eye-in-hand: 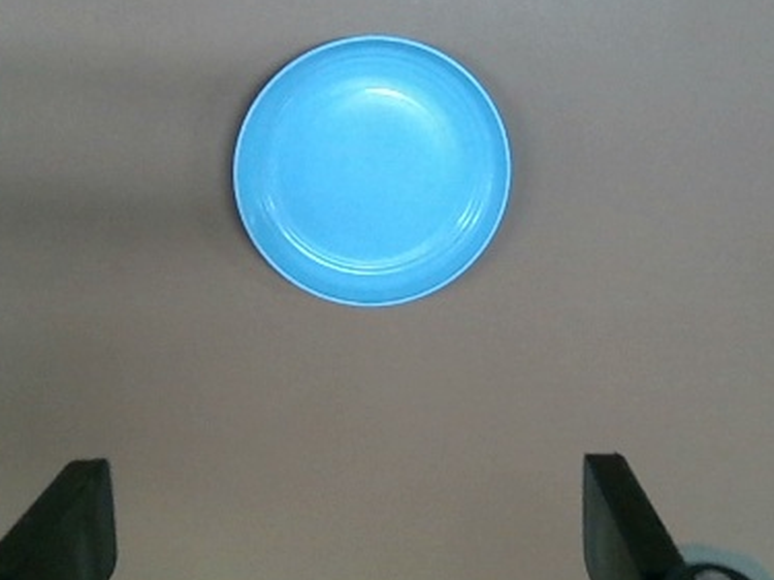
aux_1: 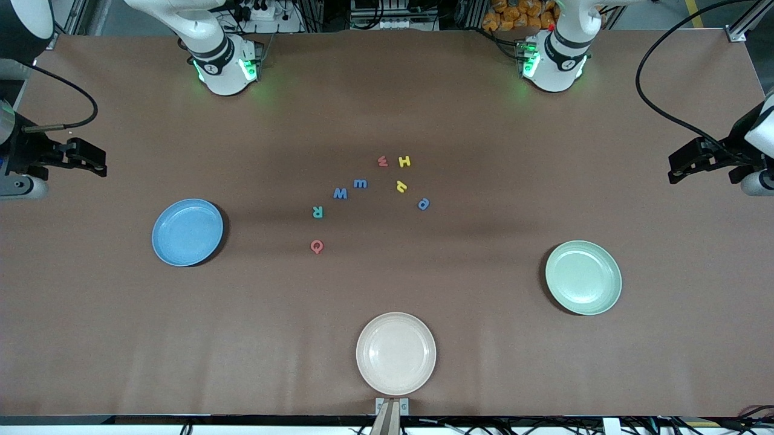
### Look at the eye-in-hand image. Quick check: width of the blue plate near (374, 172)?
0.199 metres.

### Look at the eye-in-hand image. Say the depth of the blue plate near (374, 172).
0.589 metres.

